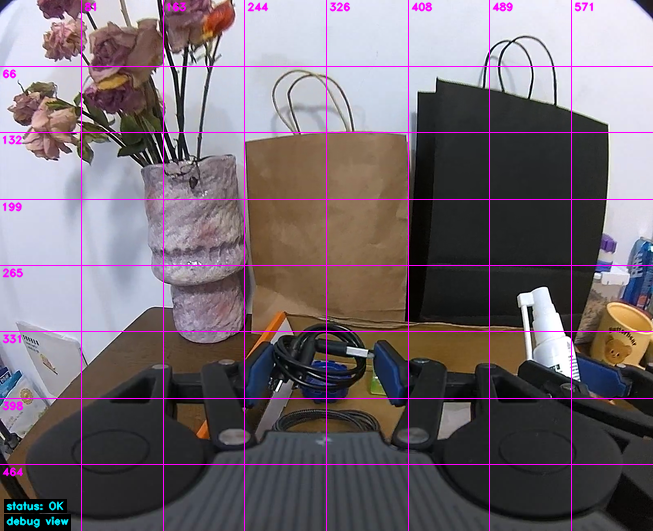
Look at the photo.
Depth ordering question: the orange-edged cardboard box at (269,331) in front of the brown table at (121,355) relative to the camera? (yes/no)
yes
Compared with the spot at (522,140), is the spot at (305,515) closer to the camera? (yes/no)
yes
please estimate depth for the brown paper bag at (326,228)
359 millimetres
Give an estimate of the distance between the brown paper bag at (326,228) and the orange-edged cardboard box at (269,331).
141 millimetres
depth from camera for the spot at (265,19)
318 millimetres
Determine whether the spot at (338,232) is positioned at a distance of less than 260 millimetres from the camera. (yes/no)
no
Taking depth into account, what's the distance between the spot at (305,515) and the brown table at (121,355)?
423 millimetres
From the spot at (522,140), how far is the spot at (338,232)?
242 millimetres
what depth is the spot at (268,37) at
330 millimetres
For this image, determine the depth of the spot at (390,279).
364 millimetres
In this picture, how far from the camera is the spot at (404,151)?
335 millimetres
